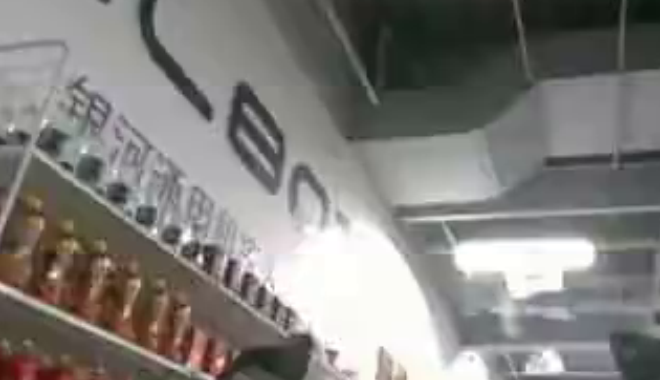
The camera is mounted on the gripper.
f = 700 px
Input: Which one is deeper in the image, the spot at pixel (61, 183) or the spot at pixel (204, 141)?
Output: The spot at pixel (204, 141)
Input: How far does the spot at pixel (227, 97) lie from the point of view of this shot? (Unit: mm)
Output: 289mm
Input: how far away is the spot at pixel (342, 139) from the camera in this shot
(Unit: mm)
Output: 389mm
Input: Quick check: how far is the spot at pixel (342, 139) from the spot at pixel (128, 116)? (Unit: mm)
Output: 171mm
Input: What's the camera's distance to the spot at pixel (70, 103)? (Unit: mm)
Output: 211mm
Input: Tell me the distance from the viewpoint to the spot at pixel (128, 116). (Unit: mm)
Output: 234mm
